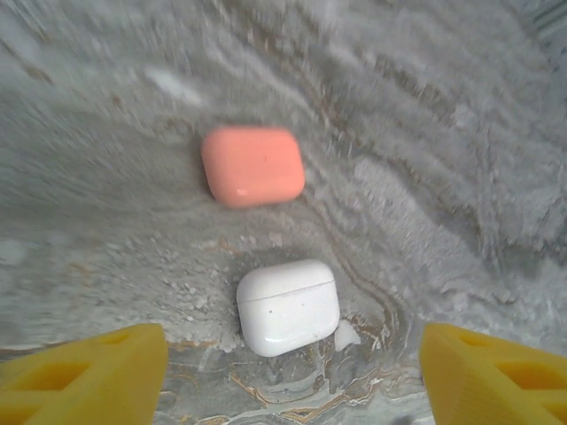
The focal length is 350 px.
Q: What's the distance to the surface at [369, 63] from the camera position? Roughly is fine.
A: It's about 303 millimetres away.
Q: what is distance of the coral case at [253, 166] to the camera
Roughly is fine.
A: 187 millimetres, roughly.
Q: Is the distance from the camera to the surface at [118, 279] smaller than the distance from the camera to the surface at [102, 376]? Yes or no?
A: No
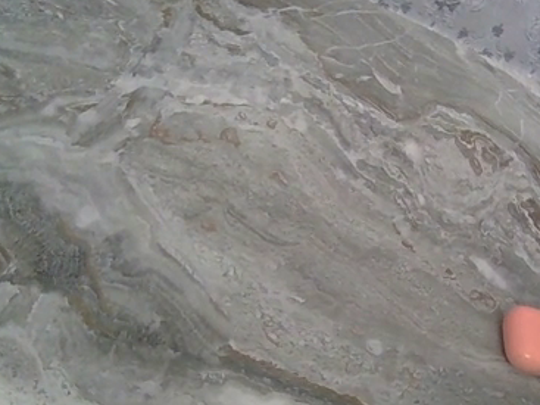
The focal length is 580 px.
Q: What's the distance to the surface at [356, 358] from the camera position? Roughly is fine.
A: It's about 322 millimetres away.
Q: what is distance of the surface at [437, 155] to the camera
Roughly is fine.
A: 441 millimetres, roughly.
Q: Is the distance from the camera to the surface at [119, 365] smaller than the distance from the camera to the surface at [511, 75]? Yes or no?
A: Yes
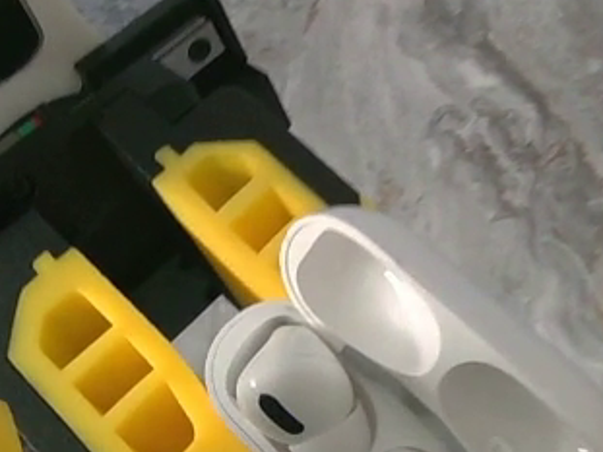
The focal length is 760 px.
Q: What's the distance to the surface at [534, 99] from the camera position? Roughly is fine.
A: It's about 461 millimetres away.
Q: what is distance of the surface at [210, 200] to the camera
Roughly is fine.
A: 146 millimetres, roughly.
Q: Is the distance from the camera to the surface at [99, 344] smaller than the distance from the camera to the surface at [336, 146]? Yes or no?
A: Yes
